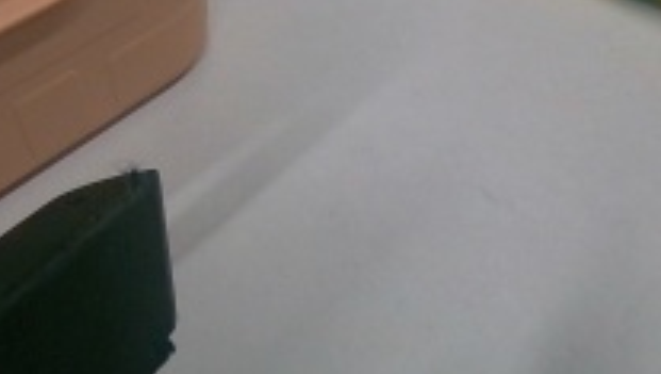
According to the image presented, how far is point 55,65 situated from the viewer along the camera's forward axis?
0.172 metres

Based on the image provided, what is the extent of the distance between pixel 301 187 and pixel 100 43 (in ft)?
0.200

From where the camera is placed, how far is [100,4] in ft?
0.557

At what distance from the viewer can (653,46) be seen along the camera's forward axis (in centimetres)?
22.7

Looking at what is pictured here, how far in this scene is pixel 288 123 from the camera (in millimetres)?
206

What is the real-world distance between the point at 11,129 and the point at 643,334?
159mm

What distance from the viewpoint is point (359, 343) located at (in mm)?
165

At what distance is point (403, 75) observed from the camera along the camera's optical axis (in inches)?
8.57

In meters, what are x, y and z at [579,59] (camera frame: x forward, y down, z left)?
(0.223, -0.043, -0.084)

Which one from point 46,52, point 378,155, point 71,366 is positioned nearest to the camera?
point 71,366

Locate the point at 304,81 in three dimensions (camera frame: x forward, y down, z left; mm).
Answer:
(216, -33, 7)

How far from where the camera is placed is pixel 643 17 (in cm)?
23.6

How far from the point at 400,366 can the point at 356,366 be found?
0.033 ft

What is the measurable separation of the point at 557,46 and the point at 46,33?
0.154 metres

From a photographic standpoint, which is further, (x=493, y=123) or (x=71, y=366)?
(x=493, y=123)

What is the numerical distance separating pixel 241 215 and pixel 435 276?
53 millimetres

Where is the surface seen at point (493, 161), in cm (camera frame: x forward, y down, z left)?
(19.7, -0.7, -4.8)

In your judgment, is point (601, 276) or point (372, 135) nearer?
point (601, 276)

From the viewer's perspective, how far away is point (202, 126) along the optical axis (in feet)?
0.672

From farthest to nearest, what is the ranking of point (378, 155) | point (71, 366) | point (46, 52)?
1. point (378, 155)
2. point (46, 52)
3. point (71, 366)

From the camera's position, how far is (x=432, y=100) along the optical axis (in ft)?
0.694

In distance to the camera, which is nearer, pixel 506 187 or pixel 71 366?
pixel 71 366

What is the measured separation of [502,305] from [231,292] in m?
0.066
